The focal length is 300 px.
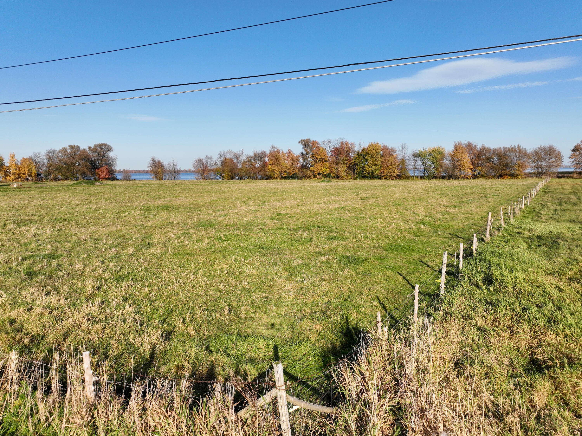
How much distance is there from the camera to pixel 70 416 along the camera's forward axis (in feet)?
12.7

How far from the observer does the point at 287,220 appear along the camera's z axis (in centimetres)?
2177

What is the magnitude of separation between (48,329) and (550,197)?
147 ft

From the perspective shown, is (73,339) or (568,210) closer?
(73,339)

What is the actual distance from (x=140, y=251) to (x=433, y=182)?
74874 mm

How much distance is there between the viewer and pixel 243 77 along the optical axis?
9.80 metres

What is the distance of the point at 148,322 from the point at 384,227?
15136 millimetres

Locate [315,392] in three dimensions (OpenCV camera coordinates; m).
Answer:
(0.43, 3.07, 5.26)

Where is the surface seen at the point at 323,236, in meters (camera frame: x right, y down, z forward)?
(1.83, 1.03, 16.69)

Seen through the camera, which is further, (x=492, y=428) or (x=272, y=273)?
(x=272, y=273)

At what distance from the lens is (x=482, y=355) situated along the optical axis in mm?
5188

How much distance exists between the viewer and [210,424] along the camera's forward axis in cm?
366

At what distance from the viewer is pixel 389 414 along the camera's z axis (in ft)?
13.0

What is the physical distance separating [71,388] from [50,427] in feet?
2.19

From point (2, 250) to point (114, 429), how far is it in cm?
1396

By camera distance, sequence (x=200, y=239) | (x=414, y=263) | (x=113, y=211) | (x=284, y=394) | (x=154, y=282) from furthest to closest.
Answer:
(x=113, y=211), (x=200, y=239), (x=414, y=263), (x=154, y=282), (x=284, y=394)

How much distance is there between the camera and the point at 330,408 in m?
3.98

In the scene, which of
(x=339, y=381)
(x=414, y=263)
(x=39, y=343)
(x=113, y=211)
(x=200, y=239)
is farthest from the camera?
(x=113, y=211)

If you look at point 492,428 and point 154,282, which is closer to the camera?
point 492,428

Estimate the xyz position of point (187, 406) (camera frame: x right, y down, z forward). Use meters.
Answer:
(-1.42, 2.59, 4.11)

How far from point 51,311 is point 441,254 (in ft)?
45.7

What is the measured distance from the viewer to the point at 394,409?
4.16m

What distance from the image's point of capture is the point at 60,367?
5.51 metres
